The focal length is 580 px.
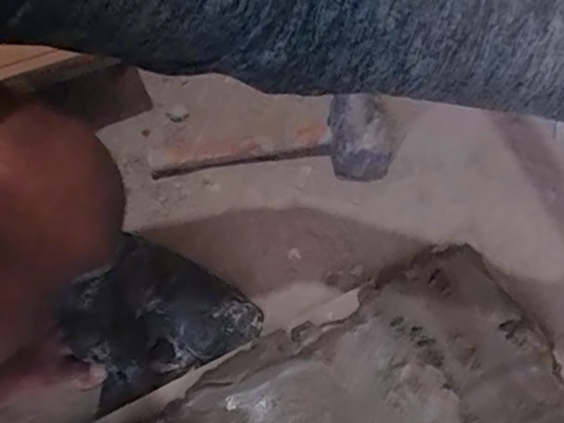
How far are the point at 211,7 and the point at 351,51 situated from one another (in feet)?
0.28

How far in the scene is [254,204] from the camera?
0.70 meters

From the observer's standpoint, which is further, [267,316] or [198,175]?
[198,175]

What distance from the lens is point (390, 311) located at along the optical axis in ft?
1.98

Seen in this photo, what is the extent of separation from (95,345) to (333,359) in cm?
24.7

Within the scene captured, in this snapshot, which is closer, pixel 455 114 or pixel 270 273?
pixel 270 273

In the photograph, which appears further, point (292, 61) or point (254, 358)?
point (254, 358)

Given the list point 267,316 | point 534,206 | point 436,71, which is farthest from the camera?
point 534,206

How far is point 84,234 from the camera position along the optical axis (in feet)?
1.00

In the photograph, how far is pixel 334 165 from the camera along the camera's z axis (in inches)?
28.48

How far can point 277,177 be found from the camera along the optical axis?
0.71 m

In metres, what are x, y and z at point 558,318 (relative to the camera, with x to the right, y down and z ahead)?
(0.300, 0.116, 0.625)

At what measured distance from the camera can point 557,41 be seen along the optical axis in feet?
0.94

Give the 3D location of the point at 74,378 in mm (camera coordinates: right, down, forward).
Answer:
(-211, 170, 588)

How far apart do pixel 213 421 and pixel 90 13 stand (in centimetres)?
41.9

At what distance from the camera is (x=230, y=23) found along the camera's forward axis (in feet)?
0.93

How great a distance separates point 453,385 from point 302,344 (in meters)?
0.15

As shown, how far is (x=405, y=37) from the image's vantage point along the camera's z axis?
0.992 ft

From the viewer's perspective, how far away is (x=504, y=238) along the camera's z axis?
2.215 feet

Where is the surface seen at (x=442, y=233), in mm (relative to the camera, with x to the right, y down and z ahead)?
(184, 26, 661)

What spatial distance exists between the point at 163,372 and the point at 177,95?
40.0 centimetres

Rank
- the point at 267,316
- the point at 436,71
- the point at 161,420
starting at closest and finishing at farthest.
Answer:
the point at 436,71 → the point at 161,420 → the point at 267,316

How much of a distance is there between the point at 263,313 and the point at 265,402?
9.9 centimetres
